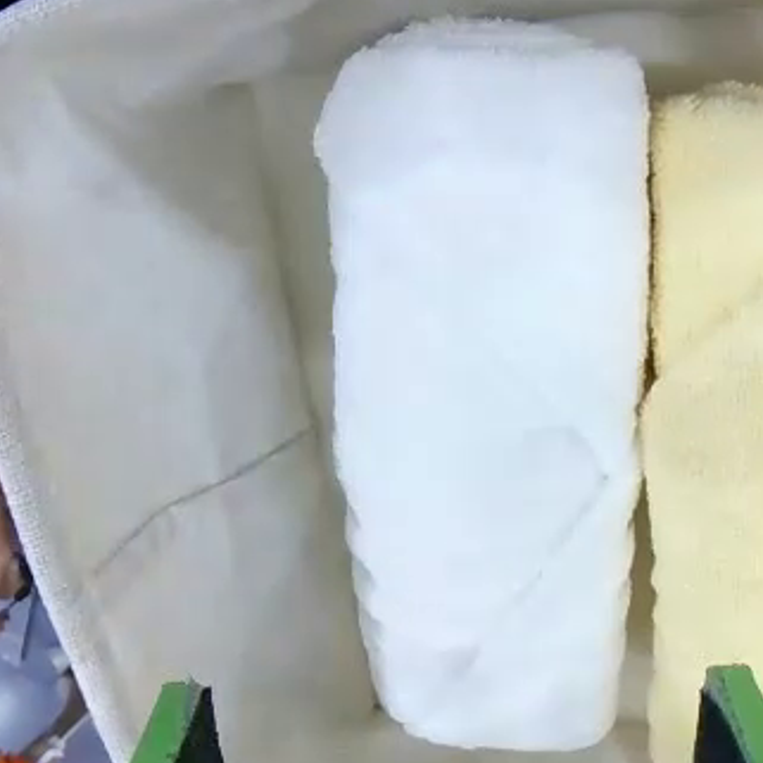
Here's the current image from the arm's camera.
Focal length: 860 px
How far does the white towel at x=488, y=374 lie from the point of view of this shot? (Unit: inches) Approx. 8.1 in.
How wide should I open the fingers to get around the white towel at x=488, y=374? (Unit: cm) Approx. 7.9 cm.
